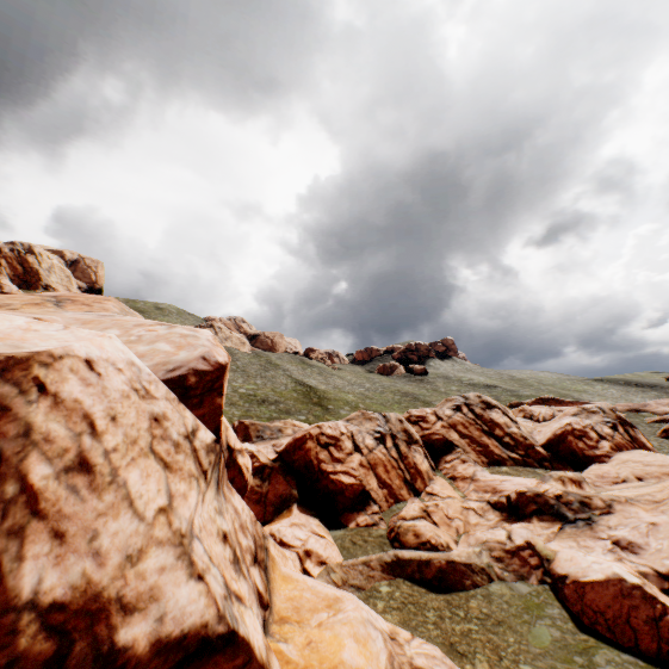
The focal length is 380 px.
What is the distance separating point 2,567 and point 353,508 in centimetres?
2693

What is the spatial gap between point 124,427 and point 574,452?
154 feet

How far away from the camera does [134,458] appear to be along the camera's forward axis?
24.9 ft

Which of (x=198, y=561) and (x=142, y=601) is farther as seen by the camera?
(x=198, y=561)

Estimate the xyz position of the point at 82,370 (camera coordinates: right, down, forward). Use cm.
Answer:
(-487, 72, 758)

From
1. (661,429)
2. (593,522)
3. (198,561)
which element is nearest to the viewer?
(198,561)

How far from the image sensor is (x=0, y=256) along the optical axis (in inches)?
3084

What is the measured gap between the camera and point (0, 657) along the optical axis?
4.99 meters

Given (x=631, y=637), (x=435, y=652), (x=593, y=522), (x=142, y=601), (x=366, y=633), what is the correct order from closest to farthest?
(x=142, y=601)
(x=366, y=633)
(x=435, y=652)
(x=631, y=637)
(x=593, y=522)

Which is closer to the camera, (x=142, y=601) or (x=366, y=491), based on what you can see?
(x=142, y=601)

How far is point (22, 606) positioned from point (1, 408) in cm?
284

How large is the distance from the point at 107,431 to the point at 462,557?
23236mm

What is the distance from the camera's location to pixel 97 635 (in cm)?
569

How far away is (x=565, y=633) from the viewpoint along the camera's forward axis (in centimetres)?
1834

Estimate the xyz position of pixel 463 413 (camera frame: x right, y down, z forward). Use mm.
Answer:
(15664, 9657, 45666)

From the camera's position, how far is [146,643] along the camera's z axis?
6116 mm

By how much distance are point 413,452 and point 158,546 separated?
31.4 m

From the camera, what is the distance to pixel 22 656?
5053mm

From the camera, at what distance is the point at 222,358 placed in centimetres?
1487

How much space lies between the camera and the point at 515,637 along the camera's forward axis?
18191 mm

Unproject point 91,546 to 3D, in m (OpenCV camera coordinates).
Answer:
(-3.87, 3.40, 6.20)

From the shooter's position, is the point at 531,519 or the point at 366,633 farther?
the point at 531,519

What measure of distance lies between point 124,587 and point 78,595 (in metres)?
0.72
